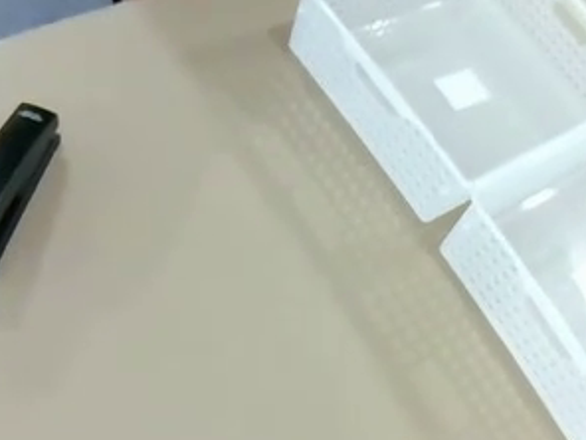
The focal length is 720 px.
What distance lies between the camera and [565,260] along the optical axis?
1.913 ft

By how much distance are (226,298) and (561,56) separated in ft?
1.457

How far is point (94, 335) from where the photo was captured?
0.433m

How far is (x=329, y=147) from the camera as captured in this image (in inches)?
22.22

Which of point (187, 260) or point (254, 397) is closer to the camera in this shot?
point (254, 397)

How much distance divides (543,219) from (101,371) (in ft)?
1.279

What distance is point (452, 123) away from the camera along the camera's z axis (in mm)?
617

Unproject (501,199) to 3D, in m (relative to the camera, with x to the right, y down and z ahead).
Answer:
(0.164, -0.019, 0.549)

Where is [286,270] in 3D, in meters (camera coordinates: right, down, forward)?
(-0.005, 0.035, 0.498)

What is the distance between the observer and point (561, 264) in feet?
1.902

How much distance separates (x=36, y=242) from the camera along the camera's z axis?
0.453 meters

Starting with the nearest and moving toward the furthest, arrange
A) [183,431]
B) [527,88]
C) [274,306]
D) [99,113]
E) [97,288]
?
[183,431]
[97,288]
[274,306]
[99,113]
[527,88]

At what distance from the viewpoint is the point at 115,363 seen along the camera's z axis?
0.429 meters

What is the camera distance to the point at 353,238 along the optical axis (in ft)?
1.732

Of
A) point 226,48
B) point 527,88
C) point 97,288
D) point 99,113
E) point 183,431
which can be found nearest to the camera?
point 183,431

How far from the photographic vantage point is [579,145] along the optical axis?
577mm

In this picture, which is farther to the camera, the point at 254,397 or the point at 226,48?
the point at 226,48

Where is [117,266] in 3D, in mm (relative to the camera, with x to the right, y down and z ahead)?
(-115, 29, 462)

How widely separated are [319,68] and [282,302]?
0.205 m

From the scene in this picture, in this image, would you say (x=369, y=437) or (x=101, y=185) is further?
(x=101, y=185)

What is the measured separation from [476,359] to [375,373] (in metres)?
0.085

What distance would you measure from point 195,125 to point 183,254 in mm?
110

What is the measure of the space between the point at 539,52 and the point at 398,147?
273 mm
